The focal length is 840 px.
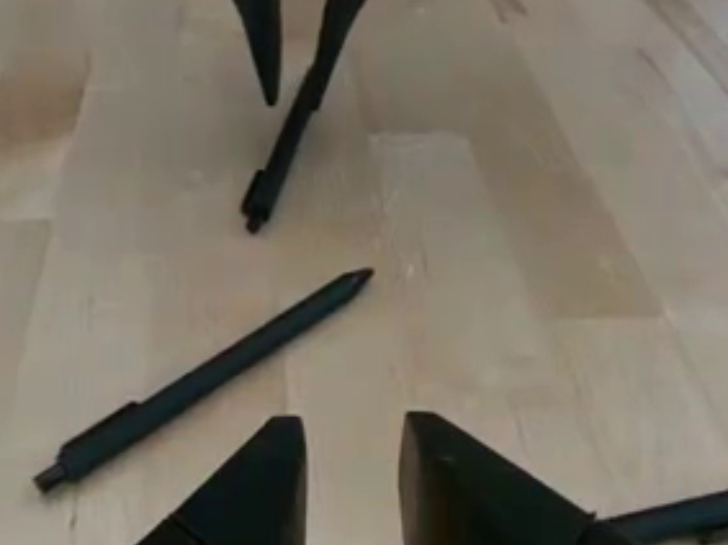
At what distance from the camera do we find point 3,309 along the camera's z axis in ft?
0.956

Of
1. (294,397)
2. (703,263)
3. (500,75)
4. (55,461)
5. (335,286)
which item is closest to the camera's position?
(55,461)

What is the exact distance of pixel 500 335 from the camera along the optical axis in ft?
0.976

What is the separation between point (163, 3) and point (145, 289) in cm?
25.2

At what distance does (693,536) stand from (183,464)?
0.147 m

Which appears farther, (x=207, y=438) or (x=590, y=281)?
(x=590, y=281)

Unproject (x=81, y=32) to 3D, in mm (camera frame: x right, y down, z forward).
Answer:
(-160, -135, 459)

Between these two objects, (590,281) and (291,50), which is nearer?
(590,281)

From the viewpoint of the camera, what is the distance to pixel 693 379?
0.943 ft

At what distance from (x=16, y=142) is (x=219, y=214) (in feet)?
0.371

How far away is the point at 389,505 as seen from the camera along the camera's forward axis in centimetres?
24.1

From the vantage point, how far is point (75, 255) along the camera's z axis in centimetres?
31.6

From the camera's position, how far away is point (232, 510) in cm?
7.4

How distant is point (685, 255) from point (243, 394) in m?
0.182

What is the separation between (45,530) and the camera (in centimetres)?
22.5

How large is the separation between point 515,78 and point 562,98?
0.028m

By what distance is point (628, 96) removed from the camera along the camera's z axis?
0.429 meters

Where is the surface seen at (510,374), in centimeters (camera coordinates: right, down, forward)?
(4.8, 3.4, 28.4)

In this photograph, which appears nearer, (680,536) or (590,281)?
(680,536)

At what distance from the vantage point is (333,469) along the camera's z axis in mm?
249

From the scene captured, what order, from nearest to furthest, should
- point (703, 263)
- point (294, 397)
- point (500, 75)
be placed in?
point (294, 397), point (703, 263), point (500, 75)

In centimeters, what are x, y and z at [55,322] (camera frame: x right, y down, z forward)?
(-11.1, 1.8, 28.8)

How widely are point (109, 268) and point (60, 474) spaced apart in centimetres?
9.9
